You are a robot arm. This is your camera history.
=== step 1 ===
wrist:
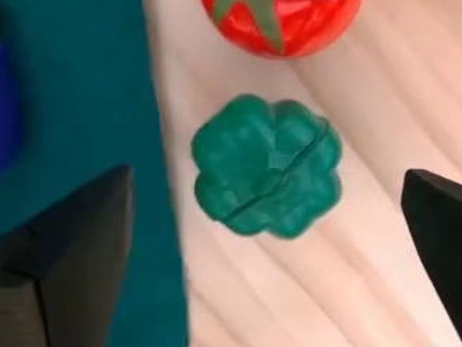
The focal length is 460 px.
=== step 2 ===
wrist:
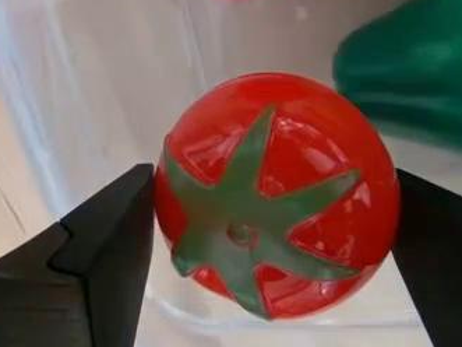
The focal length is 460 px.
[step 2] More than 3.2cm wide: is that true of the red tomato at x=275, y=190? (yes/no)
Yes.
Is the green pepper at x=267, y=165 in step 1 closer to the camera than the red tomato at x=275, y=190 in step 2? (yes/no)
No.
